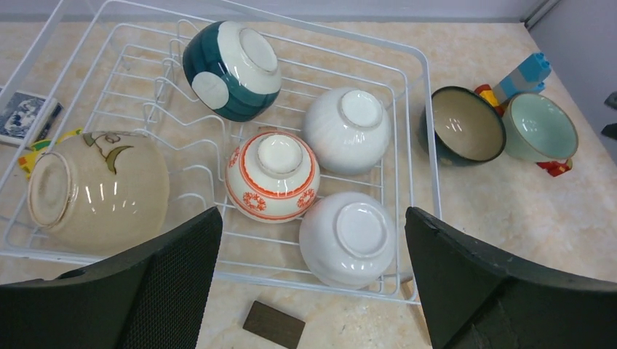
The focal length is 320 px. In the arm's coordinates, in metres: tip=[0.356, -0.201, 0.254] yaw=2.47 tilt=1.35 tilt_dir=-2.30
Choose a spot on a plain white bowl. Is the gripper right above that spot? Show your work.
Plain white bowl: pixel (348, 230)
Going straight down, the gripper lands at: (268, 276)
Offset right in the image: about 0.075 m
Offset up in the image: about 0.044 m
Image right, in the arm's axes = (cos(yaw), sin(yaw)) = (cos(2.47), sin(2.47)) = (-0.783, 0.622)
Image up, in the arm's axes = (-sin(yaw), cos(yaw)) = (-0.622, -0.783)
Move = offset right * image right + offset up * image up = 0.075 * (-0.783, 0.622) + 0.044 * (-0.622, -0.783) = (-0.086, 0.012) m
New position = tip + move = (0.356, -0.201) + (-0.086, 0.012) = (0.270, -0.189) m
Length of the move = sqrt((-0.086)^2 + 0.012^2) = 0.087 m
Lined up (within 0.02 m)? 0.087 >= 0.02, so no
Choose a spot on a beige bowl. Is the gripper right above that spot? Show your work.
Beige bowl: pixel (99, 179)
Going straight down, the gripper lands at: (268, 276)
Offset right in the image: about -0.140 m
Offset up in the image: about 0.051 m
Image right, in the arm's axes = (cos(yaw), sin(yaw)) = (cos(2.47), sin(2.47)) = (-0.783, 0.622)
Image up, in the arm's axes = (-sin(yaw), cos(yaw)) = (-0.622, -0.783)
Move = offset right * image right + offset up * image up = -0.140 * (-0.783, 0.622) + 0.051 * (-0.622, -0.783) = (0.078, -0.127) m
New position = tip + move = (0.356, -0.201) + (0.078, -0.127) = (0.434, -0.328) m
Length of the move = sqrt(0.078^2 + (-0.127)^2) = 0.149 m
Lined up (within 0.02 m)? 0.149 >= 0.02, so no
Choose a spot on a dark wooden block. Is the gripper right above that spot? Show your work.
Dark wooden block: pixel (268, 323)
Going straight down, the gripper lands at: (268, 276)
Offset right in the image: about 0.008 m
Offset up in the image: about -0.040 m
Image right, in the arm's axes = (cos(yaw), sin(yaw)) = (cos(2.47), sin(2.47)) = (-0.783, 0.622)
Image up, in the arm's axes = (-sin(yaw), cos(yaw)) = (-0.622, -0.783)
Move = offset right * image right + offset up * image up = 0.008 * (-0.783, 0.622) + (-0.040) * (-0.622, -0.783) = (0.019, 0.036) m
New position = tip + move = (0.356, -0.201) + (0.019, 0.036) = (0.375, -0.165) m
Length of the move = sqrt(0.019^2 + 0.036^2) = 0.041 m
Lined up (within 0.02 m)? 0.041 >= 0.02, so no
